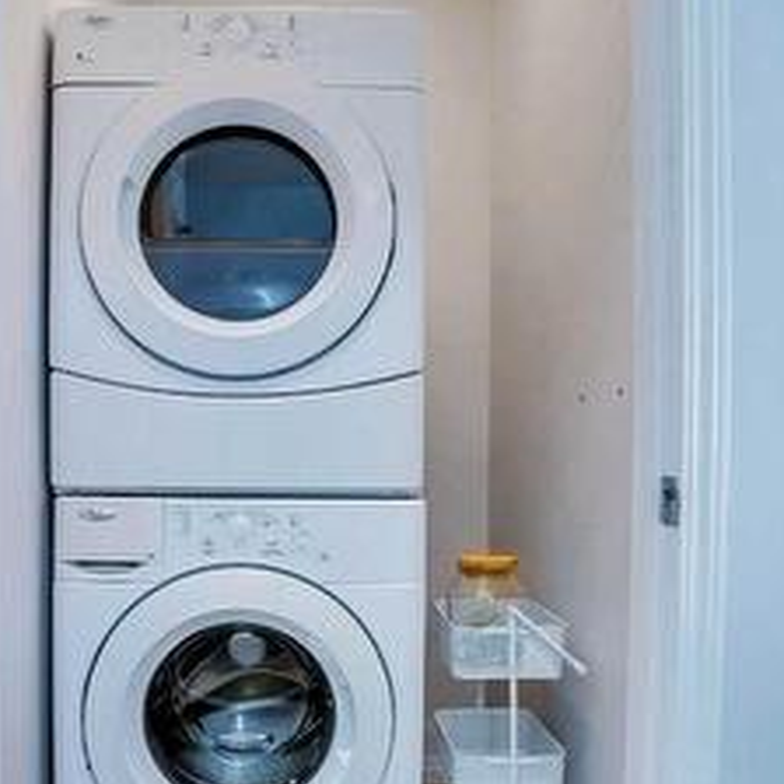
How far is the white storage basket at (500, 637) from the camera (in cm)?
165.1
